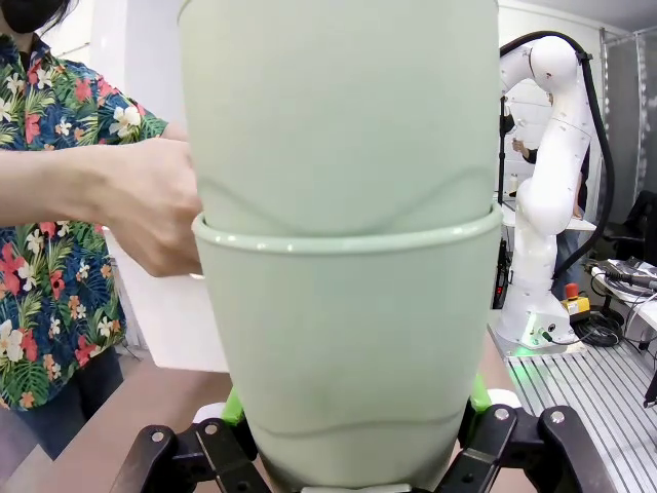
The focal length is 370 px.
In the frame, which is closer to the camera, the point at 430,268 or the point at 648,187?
the point at 430,268

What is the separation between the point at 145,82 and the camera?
70.78 inches

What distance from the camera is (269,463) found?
0.096 metres

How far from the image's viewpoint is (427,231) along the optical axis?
6.6cm

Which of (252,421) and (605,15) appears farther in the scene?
(605,15)

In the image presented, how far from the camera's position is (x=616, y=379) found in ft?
2.125

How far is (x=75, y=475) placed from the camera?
0.316 metres

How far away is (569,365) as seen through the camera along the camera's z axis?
73.1cm

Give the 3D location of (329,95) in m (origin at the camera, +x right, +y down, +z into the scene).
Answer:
(0.000, -0.026, 0.057)

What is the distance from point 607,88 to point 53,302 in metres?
4.696

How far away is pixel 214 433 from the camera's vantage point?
0.094m

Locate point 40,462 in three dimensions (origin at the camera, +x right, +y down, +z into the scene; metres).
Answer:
(-1.355, 0.976, 1.150)

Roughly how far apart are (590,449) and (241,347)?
92mm

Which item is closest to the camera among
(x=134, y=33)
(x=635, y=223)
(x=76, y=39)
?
(x=134, y=33)

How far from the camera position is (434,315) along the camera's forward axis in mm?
72

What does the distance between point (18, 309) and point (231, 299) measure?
584 mm

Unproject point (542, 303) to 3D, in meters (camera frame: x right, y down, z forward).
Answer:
(0.516, 0.120, 0.800)

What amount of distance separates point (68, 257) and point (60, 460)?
1.091 ft

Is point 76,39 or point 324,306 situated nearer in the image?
point 324,306

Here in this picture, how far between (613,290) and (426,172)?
1.155 meters

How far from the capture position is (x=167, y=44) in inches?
76.20

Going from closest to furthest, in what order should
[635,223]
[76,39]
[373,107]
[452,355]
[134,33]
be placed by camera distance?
[373,107] < [452,355] < [134,33] < [635,223] < [76,39]
